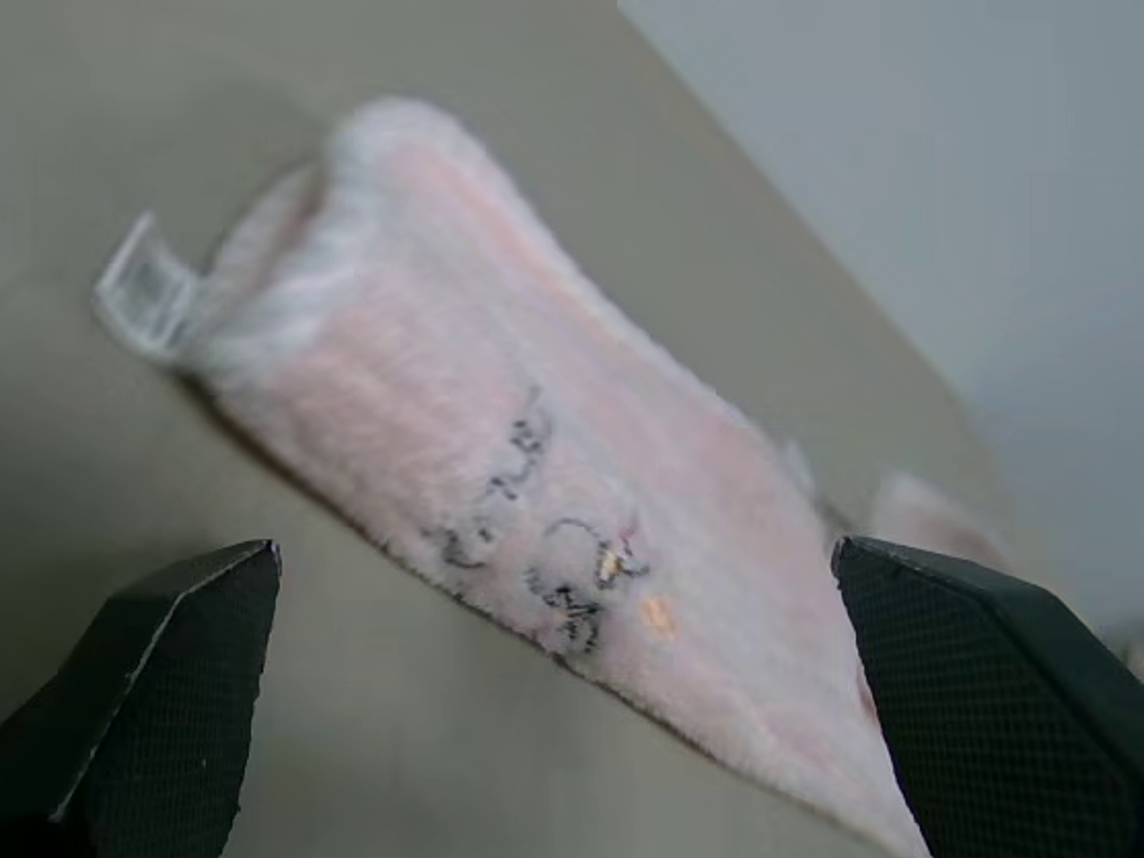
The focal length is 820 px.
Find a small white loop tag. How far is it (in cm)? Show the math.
Location: (147, 284)
Endpoints: (109, 261), (190, 313)
Size in pixels = sqrt((190 - 109)^2 + (313 - 261)^2) = 96 px
Physical size ≈ 1.3 cm
Depth = focal length * physical size / size in pixels = 820 * 1.3 / 96 = 11.1 cm
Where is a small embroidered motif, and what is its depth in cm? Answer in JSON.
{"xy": [548, 558], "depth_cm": 14.6}
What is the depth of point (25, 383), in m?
0.102
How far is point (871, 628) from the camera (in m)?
0.094
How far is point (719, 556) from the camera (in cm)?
20.3
